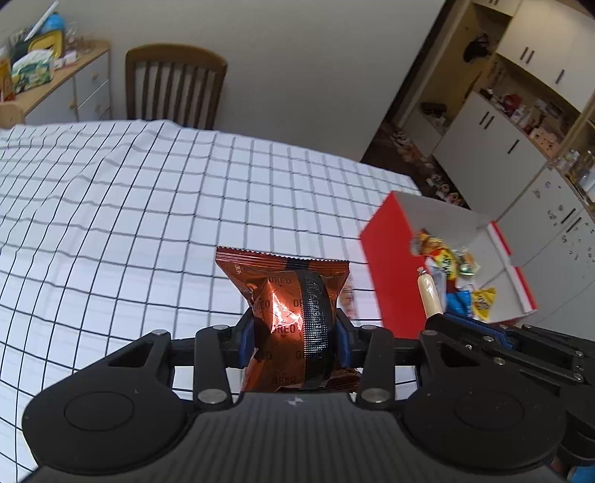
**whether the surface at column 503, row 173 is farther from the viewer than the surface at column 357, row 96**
Yes

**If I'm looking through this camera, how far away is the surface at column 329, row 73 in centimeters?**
101 centimetres

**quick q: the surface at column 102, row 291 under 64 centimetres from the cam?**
Yes

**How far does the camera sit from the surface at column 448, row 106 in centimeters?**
241 centimetres

